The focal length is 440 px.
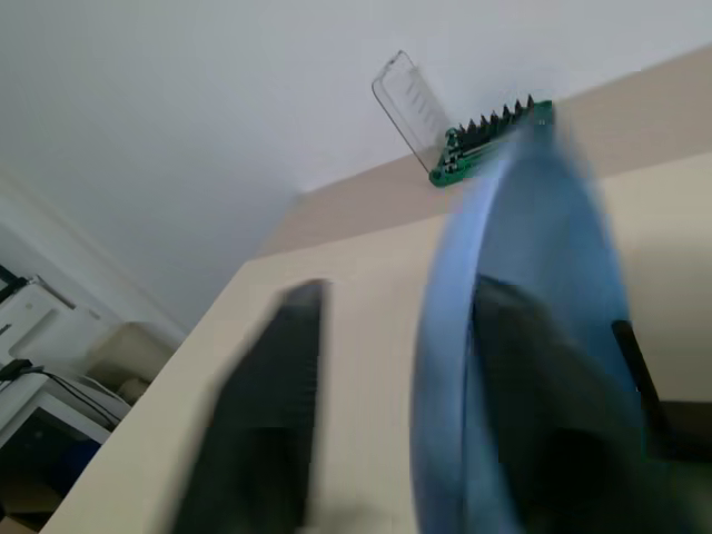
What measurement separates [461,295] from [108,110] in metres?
1.013

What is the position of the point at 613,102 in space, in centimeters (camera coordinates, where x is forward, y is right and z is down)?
(48.4, 29.1, -18.3)

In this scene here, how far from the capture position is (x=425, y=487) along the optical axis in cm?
7.8

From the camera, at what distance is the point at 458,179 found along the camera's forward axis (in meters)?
0.559

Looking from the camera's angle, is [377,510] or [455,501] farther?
[377,510]

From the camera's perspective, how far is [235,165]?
876 millimetres

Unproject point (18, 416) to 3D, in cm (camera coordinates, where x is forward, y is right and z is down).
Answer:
(114.0, -87.7, 39.3)

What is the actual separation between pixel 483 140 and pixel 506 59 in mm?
104

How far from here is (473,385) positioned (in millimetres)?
83

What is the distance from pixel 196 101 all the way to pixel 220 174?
0.513 ft

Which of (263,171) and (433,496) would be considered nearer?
(433,496)

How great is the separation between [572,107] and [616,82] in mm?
53

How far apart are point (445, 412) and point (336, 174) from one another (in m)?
0.751

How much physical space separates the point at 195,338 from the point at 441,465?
2.135 feet

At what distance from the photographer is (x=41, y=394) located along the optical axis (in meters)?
1.181

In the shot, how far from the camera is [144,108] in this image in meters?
0.854

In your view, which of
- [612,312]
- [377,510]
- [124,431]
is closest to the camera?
[612,312]

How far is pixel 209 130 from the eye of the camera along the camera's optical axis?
83.4 cm

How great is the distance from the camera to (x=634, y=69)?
0.508 meters

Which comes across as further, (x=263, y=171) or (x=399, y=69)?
(x=263, y=171)

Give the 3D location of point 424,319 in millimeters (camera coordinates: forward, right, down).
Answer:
(88, 15, 11)

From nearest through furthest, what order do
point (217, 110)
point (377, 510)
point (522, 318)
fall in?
1. point (522, 318)
2. point (377, 510)
3. point (217, 110)

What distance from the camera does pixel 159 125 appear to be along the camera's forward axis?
34.28 inches
